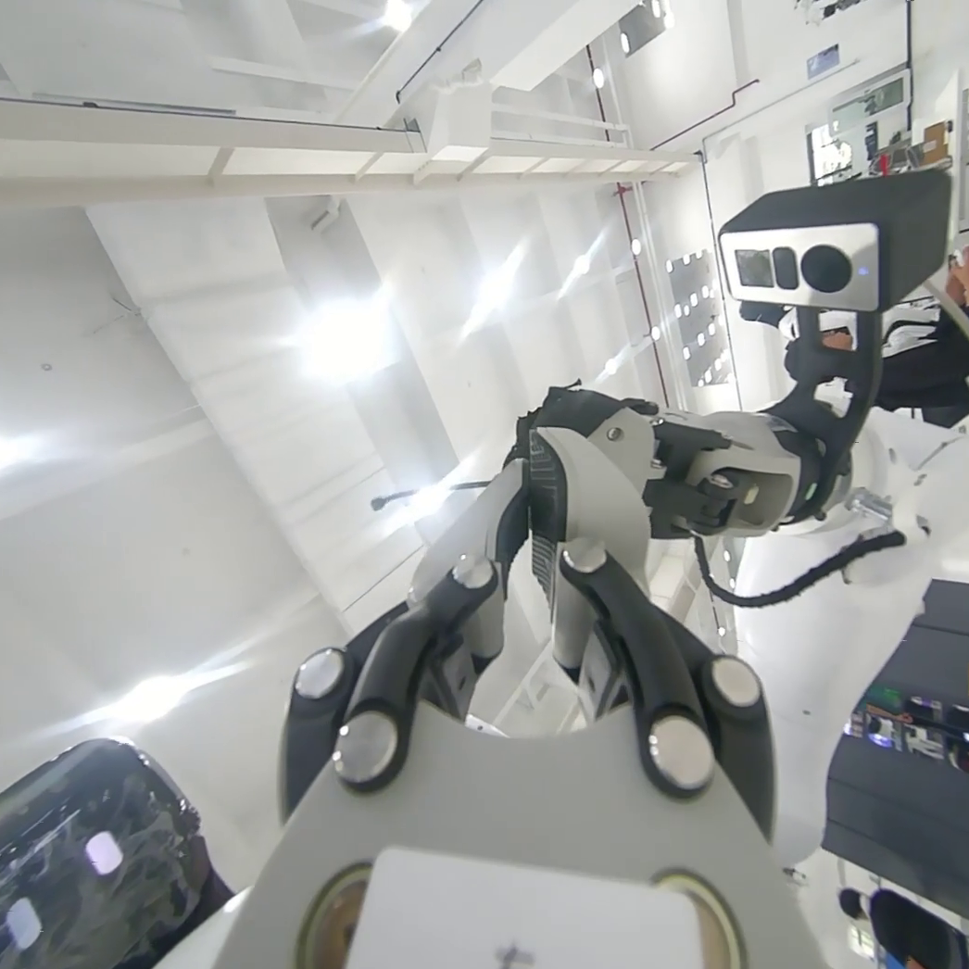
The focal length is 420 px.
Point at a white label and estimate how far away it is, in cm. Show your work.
Pixel: (436, 913)
Endpoints: (362, 912), (695, 912)
Size in pixels = 695 - 362 = 333 px
Real size ≈ 3.7 cm
Distance = focal length * real size / size in pixels = 420 * 3.7 / 333 = 4.7 cm
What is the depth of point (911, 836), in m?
3.50
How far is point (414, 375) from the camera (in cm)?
502.7
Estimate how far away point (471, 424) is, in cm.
528.9
